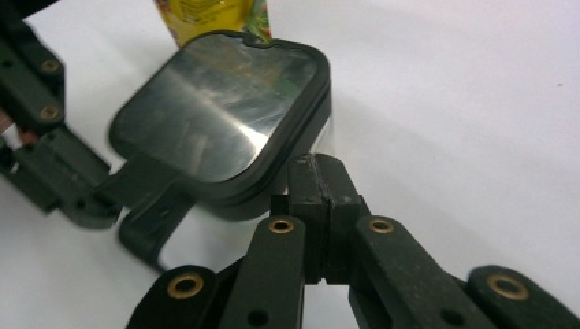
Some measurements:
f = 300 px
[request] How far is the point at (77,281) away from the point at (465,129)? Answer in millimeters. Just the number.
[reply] 258
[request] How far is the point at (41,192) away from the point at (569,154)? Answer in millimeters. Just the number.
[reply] 257
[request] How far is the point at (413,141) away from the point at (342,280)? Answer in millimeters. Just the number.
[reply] 135
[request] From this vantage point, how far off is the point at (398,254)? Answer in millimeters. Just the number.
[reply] 62
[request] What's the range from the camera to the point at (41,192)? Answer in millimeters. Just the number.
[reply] 111
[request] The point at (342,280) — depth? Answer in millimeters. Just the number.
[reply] 79
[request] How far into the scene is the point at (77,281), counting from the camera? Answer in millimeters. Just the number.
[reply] 179
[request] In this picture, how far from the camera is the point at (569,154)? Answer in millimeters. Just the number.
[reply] 166
